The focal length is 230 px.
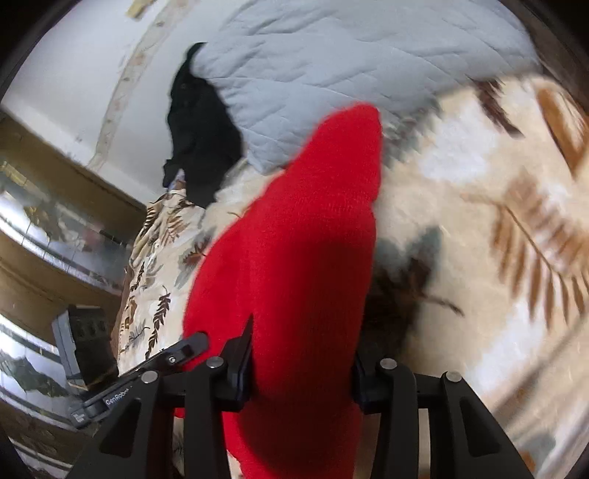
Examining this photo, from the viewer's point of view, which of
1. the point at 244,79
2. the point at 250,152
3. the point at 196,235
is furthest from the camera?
the point at 196,235

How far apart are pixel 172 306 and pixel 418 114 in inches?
21.36

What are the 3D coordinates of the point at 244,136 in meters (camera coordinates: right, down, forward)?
(-0.086, -0.197, 0.321)

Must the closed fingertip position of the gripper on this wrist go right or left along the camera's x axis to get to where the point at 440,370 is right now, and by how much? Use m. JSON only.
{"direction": "right", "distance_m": 0.107}

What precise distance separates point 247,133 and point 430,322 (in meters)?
0.349

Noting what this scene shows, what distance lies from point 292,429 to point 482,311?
0.158 meters

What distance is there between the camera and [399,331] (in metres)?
0.170

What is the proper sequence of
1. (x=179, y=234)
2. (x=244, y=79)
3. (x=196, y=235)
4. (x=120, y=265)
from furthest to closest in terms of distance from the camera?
(x=120, y=265) → (x=179, y=234) → (x=196, y=235) → (x=244, y=79)

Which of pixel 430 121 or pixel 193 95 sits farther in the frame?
pixel 193 95

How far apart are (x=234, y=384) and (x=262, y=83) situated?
14.68 inches

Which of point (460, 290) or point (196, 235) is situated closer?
point (460, 290)

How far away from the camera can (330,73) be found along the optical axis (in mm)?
223

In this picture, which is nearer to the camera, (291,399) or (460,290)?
(291,399)

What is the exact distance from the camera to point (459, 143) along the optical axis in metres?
0.179

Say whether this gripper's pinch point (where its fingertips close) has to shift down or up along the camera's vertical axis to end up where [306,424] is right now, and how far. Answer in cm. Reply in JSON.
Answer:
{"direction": "down", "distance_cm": 3.1}

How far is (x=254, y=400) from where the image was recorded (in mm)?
77

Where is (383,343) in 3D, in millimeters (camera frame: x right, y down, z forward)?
(73, 72, 174)

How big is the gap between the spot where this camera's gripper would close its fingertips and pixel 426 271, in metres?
0.122

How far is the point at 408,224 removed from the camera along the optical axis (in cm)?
20.0

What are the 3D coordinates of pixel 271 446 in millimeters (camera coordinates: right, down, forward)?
(-12, 82, 75)

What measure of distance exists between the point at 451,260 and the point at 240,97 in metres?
0.372

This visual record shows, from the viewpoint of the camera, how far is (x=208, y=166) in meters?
0.492

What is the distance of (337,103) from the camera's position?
0.797 ft

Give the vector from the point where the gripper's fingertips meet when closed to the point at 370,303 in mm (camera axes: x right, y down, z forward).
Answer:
(65, 4, 68)

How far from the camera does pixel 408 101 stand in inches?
8.50

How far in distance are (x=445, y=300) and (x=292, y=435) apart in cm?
15.1

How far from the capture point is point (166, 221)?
62.6cm
